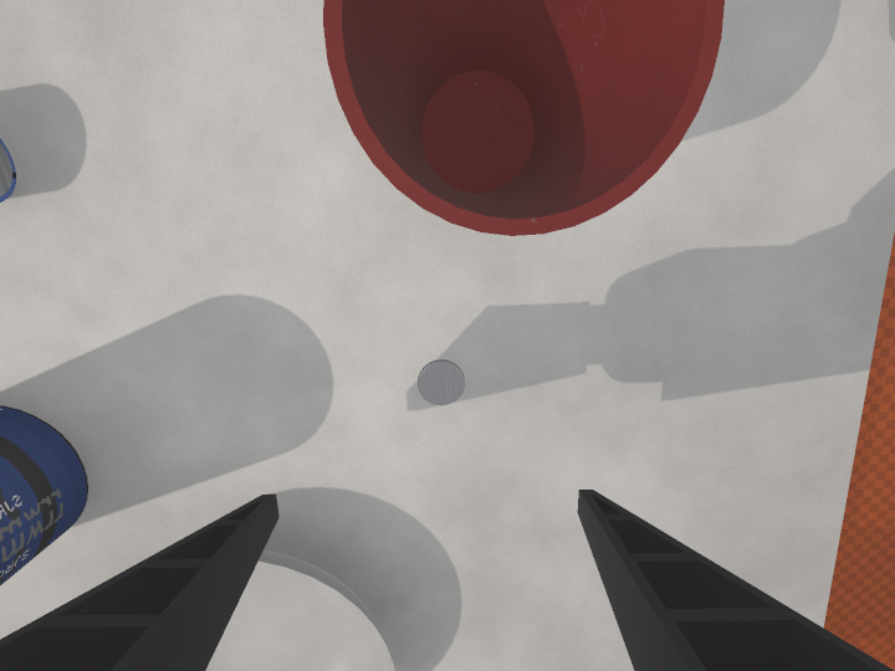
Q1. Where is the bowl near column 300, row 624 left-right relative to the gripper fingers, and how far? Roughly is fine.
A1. Left by 6cm

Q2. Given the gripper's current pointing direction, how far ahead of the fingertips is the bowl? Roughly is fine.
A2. Roughly 4cm

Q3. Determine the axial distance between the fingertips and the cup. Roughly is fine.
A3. Roughly 5cm

